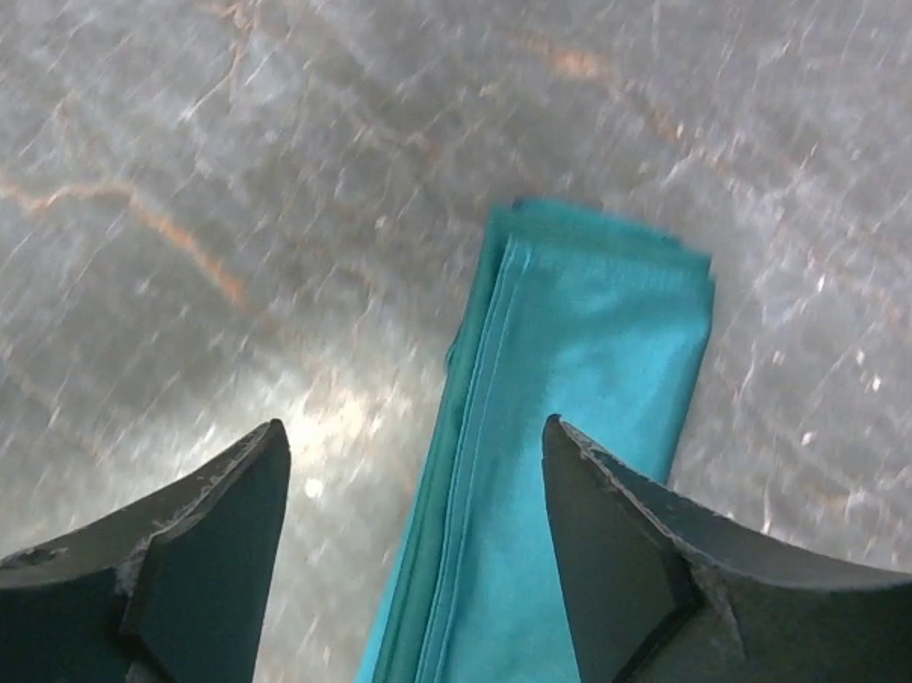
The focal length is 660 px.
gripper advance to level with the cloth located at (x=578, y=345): 6.6 centimeters
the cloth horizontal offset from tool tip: right 5.6 centimeters
